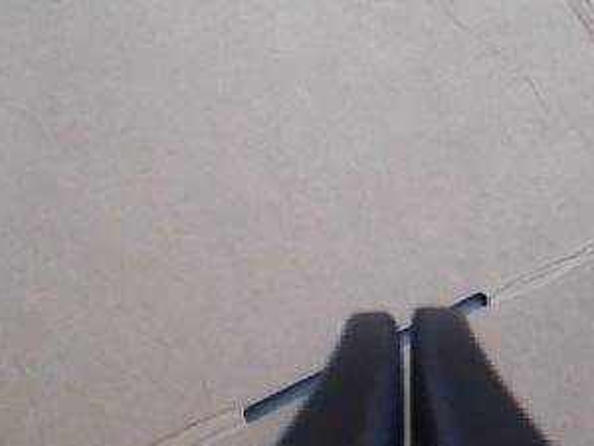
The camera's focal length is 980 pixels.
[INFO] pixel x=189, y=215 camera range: 0.242 m
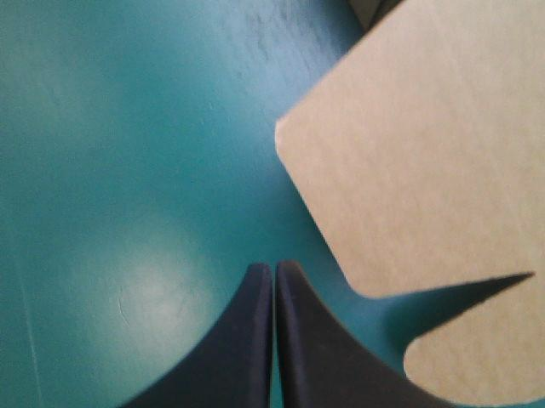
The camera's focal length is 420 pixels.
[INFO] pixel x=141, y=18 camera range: 0.306 m
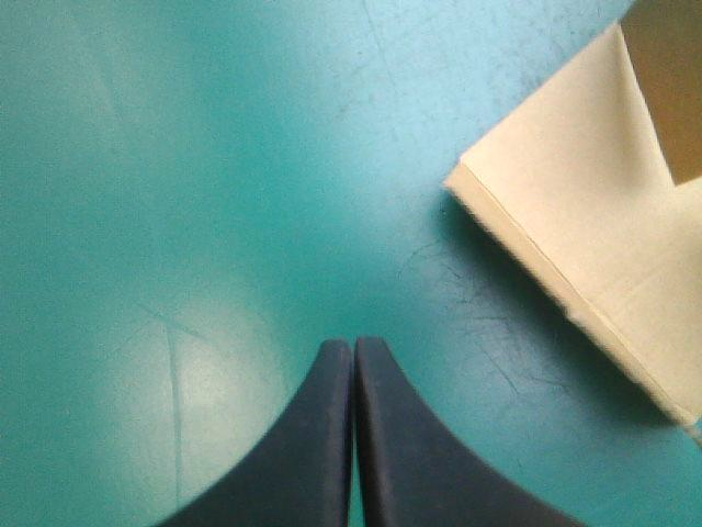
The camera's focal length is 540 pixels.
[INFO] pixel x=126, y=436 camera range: 0.307 m
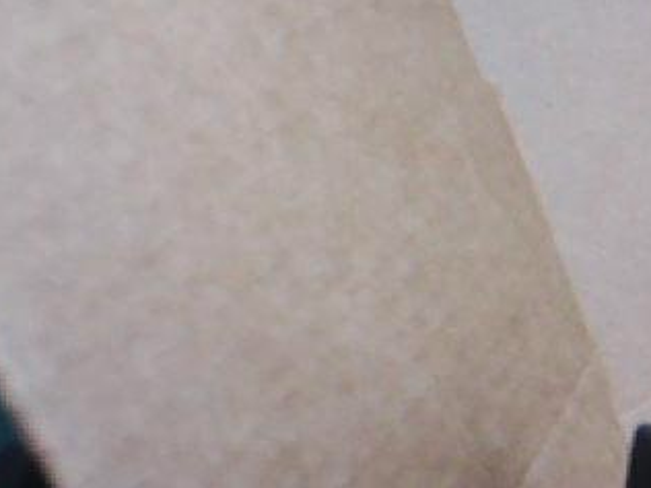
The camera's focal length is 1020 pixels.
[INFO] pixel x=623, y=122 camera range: 0.238 m
